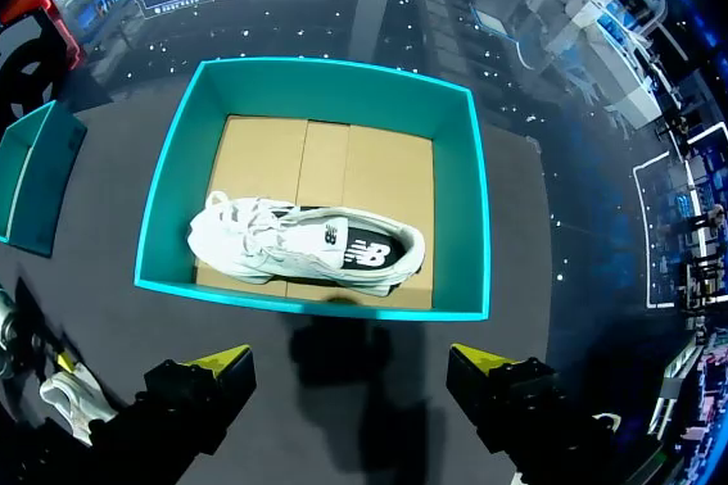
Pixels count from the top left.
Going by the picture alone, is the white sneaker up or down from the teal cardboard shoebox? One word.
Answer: down
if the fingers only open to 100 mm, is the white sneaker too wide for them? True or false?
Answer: false
